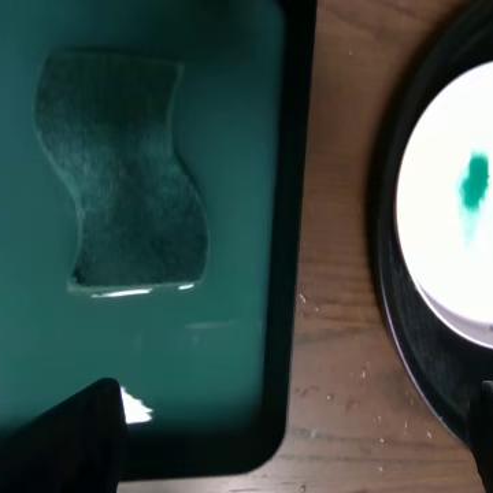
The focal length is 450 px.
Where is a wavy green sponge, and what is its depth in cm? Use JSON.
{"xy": [130, 173], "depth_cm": 23.5}
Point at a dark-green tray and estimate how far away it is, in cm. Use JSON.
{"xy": [233, 206], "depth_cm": 25.4}
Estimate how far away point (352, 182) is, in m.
0.277
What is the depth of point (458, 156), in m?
0.280
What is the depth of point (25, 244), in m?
0.229
